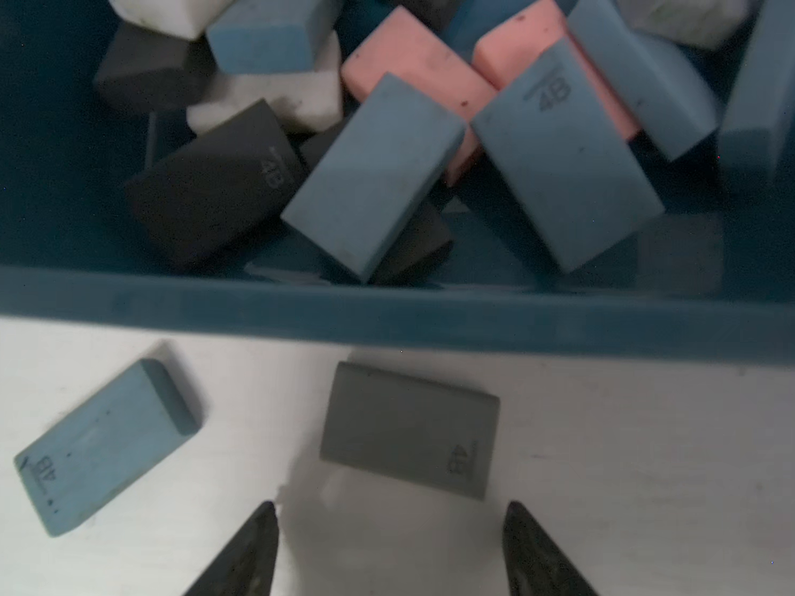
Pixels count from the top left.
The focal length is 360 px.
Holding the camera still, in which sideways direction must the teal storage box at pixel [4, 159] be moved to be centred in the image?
Right.

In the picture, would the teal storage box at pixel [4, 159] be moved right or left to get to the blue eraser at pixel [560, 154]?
Right.

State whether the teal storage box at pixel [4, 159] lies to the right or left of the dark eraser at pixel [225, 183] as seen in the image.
Left.

